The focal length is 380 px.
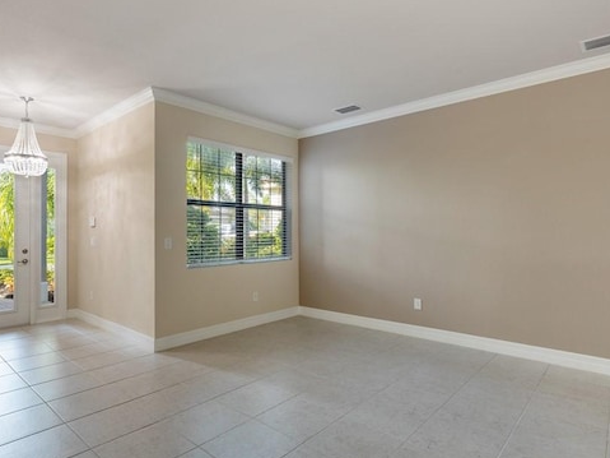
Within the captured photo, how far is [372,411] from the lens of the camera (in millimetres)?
2746

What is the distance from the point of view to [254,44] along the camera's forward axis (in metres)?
3.03

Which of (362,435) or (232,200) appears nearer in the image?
(362,435)

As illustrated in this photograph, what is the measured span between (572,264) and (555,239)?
264 mm

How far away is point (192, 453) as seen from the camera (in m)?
2.16

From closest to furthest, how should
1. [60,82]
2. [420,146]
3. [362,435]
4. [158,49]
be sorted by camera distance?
1. [362,435]
2. [158,49]
3. [60,82]
4. [420,146]

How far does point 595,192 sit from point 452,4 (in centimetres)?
222

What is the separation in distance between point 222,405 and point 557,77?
4163 mm

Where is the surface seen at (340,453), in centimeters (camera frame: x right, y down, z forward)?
(20, 130, 222)

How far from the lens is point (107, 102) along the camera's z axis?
4285 millimetres

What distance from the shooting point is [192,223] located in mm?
4438

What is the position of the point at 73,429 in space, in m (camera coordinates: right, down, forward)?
(-1.50, 1.29, 2.35)

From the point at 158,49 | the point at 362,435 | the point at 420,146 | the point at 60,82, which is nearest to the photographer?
the point at 362,435

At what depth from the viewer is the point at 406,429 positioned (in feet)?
8.26

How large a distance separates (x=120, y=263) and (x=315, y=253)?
105 inches

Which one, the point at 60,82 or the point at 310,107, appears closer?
the point at 60,82

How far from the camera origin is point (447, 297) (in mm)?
4415

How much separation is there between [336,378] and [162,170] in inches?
109

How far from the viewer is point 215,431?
2395mm

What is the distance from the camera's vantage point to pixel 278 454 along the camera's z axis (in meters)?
2.18

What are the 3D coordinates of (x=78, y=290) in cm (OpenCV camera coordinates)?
(-337, 91, 536)

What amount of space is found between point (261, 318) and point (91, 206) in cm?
286

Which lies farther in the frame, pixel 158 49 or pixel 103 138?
pixel 103 138
